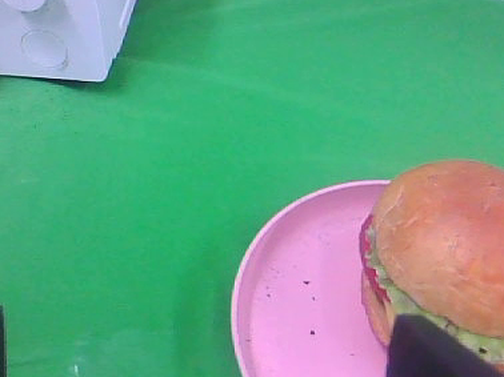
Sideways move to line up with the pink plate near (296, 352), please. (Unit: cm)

Right: 6.1 centimetres.

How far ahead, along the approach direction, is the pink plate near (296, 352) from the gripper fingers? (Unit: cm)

Around 23.6 centimetres.

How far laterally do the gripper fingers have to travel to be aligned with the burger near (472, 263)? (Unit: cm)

Right: 14.2 centimetres.

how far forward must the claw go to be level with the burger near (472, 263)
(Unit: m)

Around 0.201 metres.

